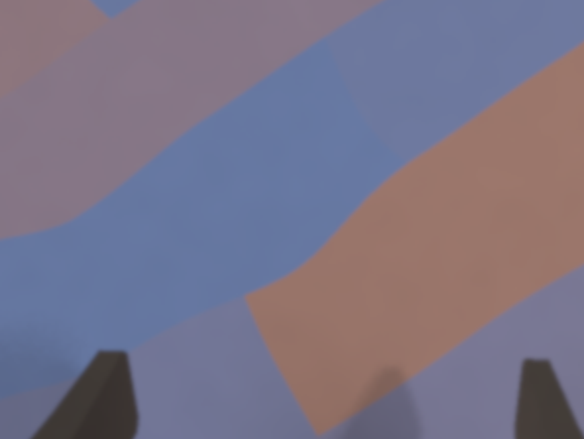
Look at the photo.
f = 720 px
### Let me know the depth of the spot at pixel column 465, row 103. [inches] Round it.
Close to 7 in.

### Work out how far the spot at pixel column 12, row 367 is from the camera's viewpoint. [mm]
The depth is 190 mm.

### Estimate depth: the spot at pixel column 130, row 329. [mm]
It's 184 mm away.

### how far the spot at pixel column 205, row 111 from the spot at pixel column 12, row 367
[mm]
I get 81 mm.

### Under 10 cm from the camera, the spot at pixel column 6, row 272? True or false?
False

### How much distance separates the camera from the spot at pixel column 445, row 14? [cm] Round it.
18 cm, roughly.

